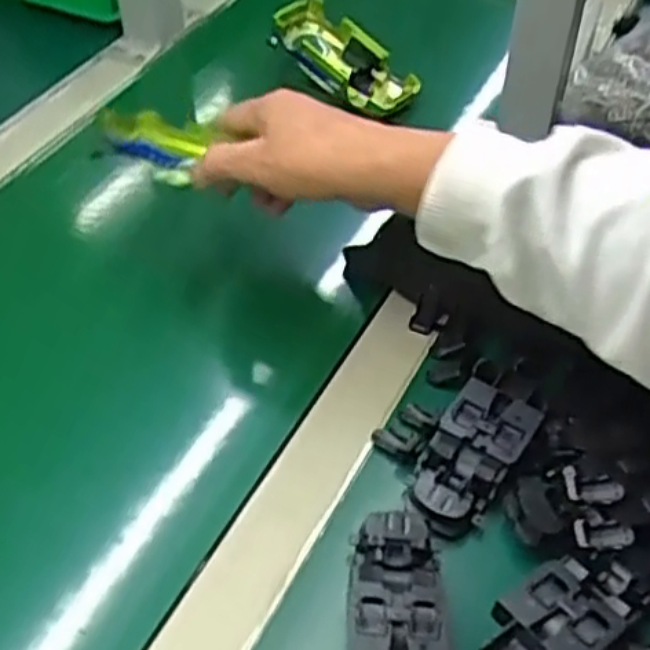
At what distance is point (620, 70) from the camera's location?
23.77 inches

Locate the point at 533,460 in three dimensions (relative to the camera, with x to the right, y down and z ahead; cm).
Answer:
(10.8, 7.1, 44.3)

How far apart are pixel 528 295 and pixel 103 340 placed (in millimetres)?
371

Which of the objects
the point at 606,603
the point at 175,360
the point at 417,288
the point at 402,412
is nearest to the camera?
the point at 606,603

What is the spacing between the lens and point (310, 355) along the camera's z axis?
2.017 ft

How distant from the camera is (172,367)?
2.172ft

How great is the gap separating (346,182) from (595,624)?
0.242 meters

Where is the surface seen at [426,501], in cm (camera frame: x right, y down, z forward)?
(5.0, 8.7, 41.7)

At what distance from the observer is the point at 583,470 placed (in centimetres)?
41.9

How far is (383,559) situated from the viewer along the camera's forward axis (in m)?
0.396

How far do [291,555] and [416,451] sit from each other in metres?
0.085

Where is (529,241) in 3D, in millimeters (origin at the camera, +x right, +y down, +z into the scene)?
(94, -38, 396)

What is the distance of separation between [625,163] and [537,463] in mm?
155

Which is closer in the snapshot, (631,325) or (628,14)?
(631,325)

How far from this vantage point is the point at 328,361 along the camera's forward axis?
60.7 centimetres

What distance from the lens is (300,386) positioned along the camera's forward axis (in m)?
0.611

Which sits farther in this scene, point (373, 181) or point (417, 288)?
point (417, 288)

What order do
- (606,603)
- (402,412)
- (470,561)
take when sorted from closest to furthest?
(606,603), (470,561), (402,412)

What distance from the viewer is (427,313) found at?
0.519 metres

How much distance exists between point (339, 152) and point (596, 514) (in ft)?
0.719

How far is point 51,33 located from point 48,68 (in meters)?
0.038

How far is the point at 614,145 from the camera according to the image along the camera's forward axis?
41.8 centimetres

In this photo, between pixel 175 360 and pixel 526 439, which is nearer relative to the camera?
pixel 526 439
